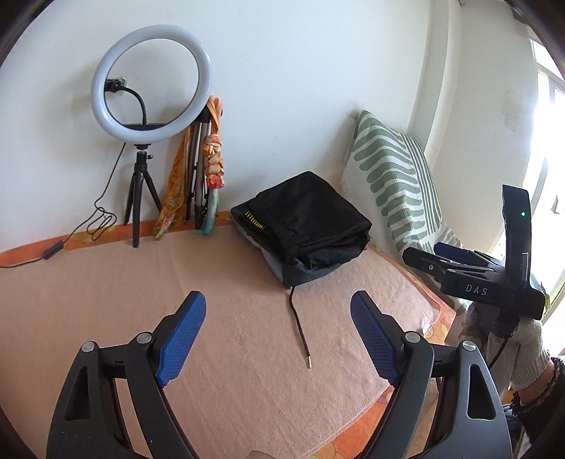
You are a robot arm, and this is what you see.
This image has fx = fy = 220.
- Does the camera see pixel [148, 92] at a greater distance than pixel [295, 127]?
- Nope.
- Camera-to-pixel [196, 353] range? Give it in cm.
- About 26.4cm.
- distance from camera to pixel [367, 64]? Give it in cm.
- About 58.4cm.
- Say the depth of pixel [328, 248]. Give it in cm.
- About 43.0cm.
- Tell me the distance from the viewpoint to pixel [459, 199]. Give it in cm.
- About 93.0cm.
